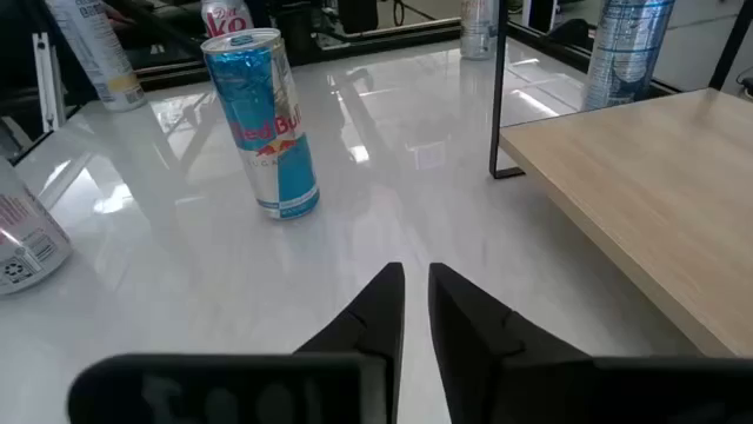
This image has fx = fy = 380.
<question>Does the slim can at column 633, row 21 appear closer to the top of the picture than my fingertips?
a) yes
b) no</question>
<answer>a)</answer>
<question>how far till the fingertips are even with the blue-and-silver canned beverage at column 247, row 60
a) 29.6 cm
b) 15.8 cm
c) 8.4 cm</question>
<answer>b)</answer>
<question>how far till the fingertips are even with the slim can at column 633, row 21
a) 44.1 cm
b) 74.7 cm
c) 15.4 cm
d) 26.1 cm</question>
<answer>d)</answer>
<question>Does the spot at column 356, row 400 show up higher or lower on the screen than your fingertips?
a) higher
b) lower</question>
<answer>b)</answer>
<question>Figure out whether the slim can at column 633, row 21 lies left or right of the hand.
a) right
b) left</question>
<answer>a)</answer>
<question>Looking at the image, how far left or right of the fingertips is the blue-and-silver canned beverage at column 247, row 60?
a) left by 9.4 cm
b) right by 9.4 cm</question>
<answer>a)</answer>
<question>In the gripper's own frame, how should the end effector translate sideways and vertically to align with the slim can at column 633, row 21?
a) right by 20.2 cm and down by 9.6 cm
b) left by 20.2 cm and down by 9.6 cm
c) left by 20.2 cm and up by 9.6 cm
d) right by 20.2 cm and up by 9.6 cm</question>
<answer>d)</answer>
